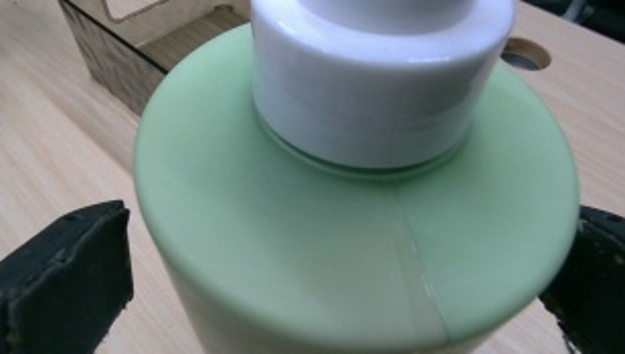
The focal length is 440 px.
(1) Depth to the point at <443, 233>, please. Roughly is fine.
Solution: 6 centimeters
(2) Locate a bottle with one point.
Solution: <352, 229>
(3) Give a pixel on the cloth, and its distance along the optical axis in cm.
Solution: not found
(4) Does the point at <484, 166> sit beyond the 15 centimeters mark from the camera? Return a boolean.
Solution: false
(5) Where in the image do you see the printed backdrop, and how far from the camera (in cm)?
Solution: not in the image
